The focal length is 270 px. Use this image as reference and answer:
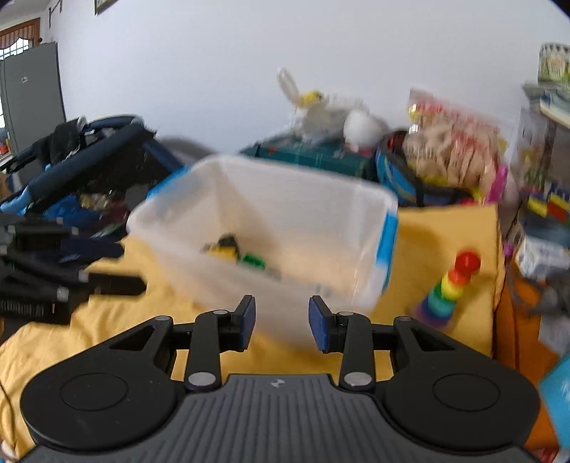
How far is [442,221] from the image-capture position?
354 mm

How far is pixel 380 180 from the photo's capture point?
1.488 feet

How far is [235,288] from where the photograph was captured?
226mm

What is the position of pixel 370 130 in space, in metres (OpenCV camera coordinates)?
(0.166, -0.214, 0.462)

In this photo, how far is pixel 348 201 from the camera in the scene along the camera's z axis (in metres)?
0.290

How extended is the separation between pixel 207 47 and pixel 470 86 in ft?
2.186

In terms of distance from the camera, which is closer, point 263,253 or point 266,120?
point 263,253

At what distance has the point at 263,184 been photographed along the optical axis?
1.082 feet

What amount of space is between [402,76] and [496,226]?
13.71 inches

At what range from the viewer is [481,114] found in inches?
14.73

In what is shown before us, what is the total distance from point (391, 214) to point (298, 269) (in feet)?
0.504

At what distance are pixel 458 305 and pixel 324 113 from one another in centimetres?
40.9

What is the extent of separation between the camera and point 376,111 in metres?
0.507

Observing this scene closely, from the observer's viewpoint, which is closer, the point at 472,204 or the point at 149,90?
the point at 472,204

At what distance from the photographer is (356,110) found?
1.558 feet

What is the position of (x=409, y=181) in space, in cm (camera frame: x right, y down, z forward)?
(21.3, -10.2, 40.8)

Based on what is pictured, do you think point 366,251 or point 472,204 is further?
point 472,204

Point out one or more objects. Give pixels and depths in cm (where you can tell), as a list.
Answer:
- yellow cloth (445, 242): 34.0 cm
- dark blue stroller (81, 160): 39.6 cm
- teal box (314, 157): 47.2 cm
- white plush toy (331, 114): 47.5 cm
- snack bag (452, 150): 37.3 cm
- rainbow ring stacker (449, 289)
